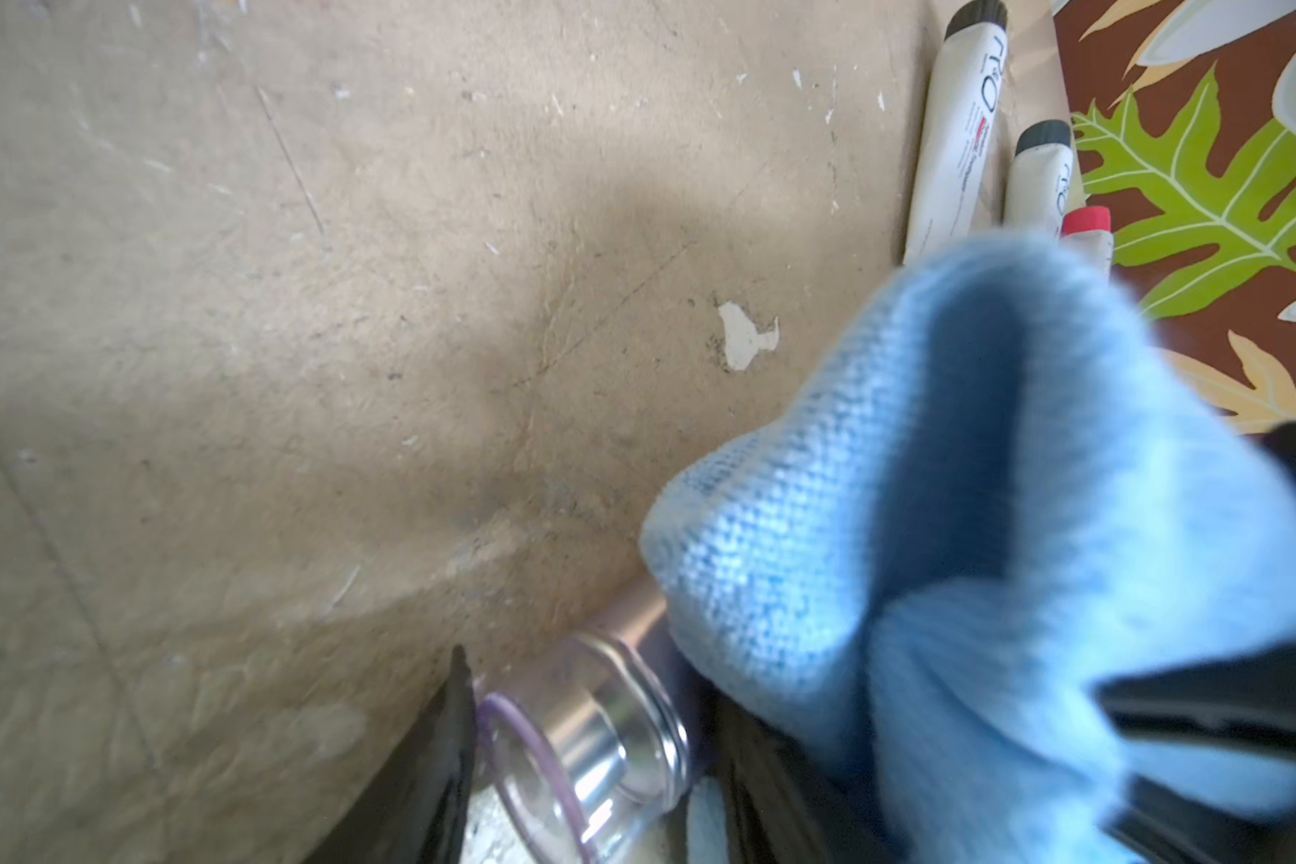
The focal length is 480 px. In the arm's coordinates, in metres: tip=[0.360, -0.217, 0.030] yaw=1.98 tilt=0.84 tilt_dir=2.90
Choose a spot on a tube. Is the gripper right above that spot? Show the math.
Tube: at (590, 718)
Where the gripper would land: (603, 697)
Gap right in the image ≈ -0.008 m
Gap up in the image ≈ 0.000 m
Image right, in the arm's axes = (cos(yaw), sin(yaw)) = (cos(1.98), sin(1.98)) = (-0.398, 0.917)
Image up, in the arm's axes = (-sin(yaw), cos(yaw)) = (-0.917, -0.398)
Move = gap right × image right + gap up × image up = -0.008 × (-0.398, 0.917) + 0.000 × (-0.917, -0.398) = (0.003, -0.007) m
Target = tip + move = (0.360, -0.217) + (0.003, -0.007) = (0.363, -0.224) m
Length of the move = √(0.003² + (-0.007)²) = 0.008 m
Lined up (within 0.02 m)? 0.008 < 0.02, so yes
